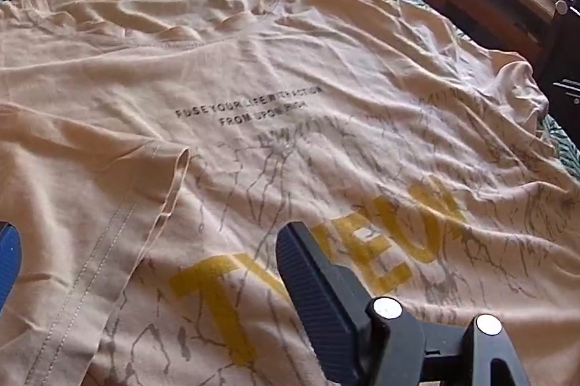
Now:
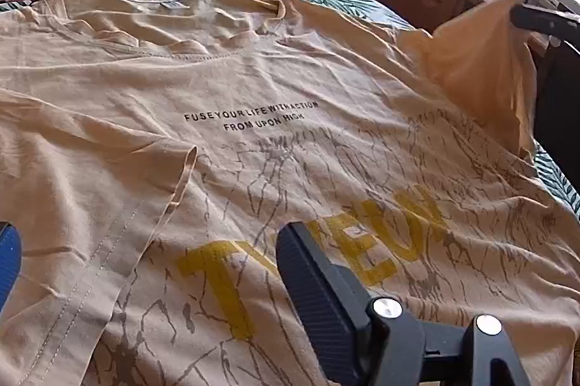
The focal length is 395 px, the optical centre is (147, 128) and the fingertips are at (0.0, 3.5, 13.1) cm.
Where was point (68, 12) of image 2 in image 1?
[50, 4]
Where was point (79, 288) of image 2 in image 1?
[62, 318]
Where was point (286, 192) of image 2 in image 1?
[289, 193]
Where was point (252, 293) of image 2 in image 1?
[253, 314]
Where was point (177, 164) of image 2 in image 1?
[167, 170]
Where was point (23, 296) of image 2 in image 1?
[4, 328]
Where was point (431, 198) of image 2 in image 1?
[447, 188]
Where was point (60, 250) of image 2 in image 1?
[40, 277]
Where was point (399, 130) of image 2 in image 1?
[410, 114]
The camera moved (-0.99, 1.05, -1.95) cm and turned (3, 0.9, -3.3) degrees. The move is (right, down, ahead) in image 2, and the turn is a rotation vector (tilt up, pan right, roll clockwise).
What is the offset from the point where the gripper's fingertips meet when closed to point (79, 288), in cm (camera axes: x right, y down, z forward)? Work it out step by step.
Same point in image 1: (62, 318)
Lens distortion: too large to triangulate
Estimated depth: about 14.4 cm
Right of the camera: about -2.6 cm
Down from the camera: about 6.3 cm
Offset = (right, down, depth) - fingertips = (-2.6, 6.3, 14.4) - (0.0, 3.5, 13.1) = (-2.6, 2.8, 1.3) cm
Is that point where the fingertips would close? no
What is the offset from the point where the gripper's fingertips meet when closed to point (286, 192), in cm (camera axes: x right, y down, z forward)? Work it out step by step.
Same point in image 1: (289, 193)
Lens distortion: small
Corrected for the turn = (289, 193) rotated by (-3, -0.9, 3.3) degrees = (279, 222)
Disparity in y = 222 - 192 = 30 px
Pixels from centre = 222 - 128 = 94 px
Depth = (focal length * move down - pixels from centre * move ahead) / disparity = (395 * 1.05 - 94 * (-1.95)) / 30 = (414.75 - (-183.3)) / 30 = 598.05 / 30 = 19.9 cm
Right of the camera: about 7.4 cm
Down from the camera: about 3.4 cm
Offset = (right, down, depth) - fingertips = (7.4, 3.4, 19.9) - (0.0, 3.5, 13.1) = (7.4, -0.1, 6.8) cm
Is that point where the fingertips would close? no
